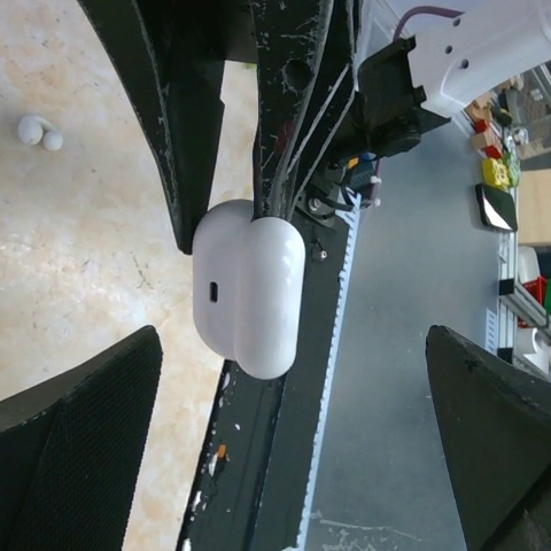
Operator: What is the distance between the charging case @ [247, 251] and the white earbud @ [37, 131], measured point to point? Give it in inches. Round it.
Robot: They're about 9 inches apart.
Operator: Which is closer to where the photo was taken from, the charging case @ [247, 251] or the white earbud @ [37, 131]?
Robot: Going with the charging case.
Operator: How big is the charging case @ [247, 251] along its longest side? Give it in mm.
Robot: Around 65 millimetres, longest side.
